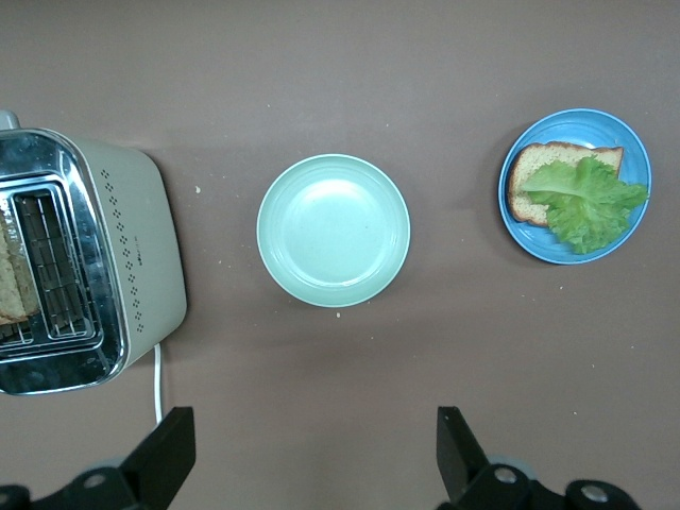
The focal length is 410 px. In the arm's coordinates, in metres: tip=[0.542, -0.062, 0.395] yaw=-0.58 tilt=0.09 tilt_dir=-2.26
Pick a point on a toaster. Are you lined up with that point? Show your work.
Toaster: at (88, 228)
Going straight down, the gripper lands at: (338, 253)
Offset right in the image ≈ -0.224 m
Offset up in the image ≈ 0.055 m
Image right, in the arm's axes = (cos(yaw), sin(yaw)) = (cos(-0.58), sin(-0.58)) = (0.836, -0.548)
Image up, in the arm's axes = (-sin(yaw), cos(yaw)) = (0.548, 0.836)
Move = offset right × image right + offset up × image up = -0.224 × (0.836, -0.548) + 0.055 × (0.548, 0.836) = (-0.157, 0.169) m
New position = tip + move = (0.542, -0.062) + (-0.157, 0.169) = (0.385, 0.107) m
Length of the move = √((-0.157)² + 0.169²) = 0.231 m
Lined up (within 0.02 m)? 0.231 ≥ 0.02, so no
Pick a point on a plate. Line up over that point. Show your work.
Plate: at (334, 227)
Going straight down, the gripper lands at: (338, 253)
Offset right in the image ≈ -0.006 m
Offset up in the image ≈ 0.034 m
Image right, in the arm's axes = (cos(yaw), sin(yaw)) = (cos(-0.58), sin(-0.58)) = (0.836, -0.548)
Image up, in the arm's axes = (-sin(yaw), cos(yaw)) = (0.548, 0.836)
Move = offset right × image right + offset up × image up = -0.006 × (0.836, -0.548) + 0.034 × (0.548, 0.836) = (0.014, 0.032) m
New position = tip + move = (0.542, -0.062) + (0.014, 0.032) = (0.556, -0.030) m
Length of the move = √(0.014² + 0.032²) = 0.035 m
Lined up to begin with (within 0.02 m)? 0.035 ≥ 0.02, so no
